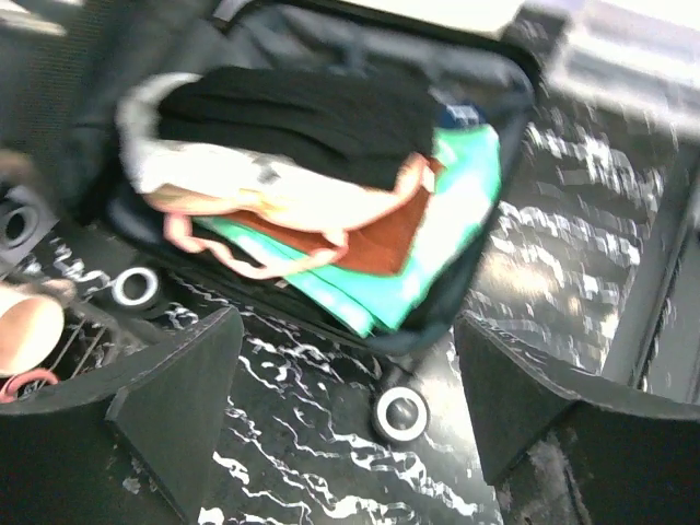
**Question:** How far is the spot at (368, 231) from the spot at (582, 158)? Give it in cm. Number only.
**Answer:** 35.4

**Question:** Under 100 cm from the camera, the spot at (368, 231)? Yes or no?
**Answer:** Yes

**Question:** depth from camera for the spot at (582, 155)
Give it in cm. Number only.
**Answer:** 57.3

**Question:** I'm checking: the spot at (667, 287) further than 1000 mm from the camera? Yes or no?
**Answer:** No

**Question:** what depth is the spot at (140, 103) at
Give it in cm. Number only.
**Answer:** 44.2

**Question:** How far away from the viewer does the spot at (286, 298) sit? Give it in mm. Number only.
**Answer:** 420

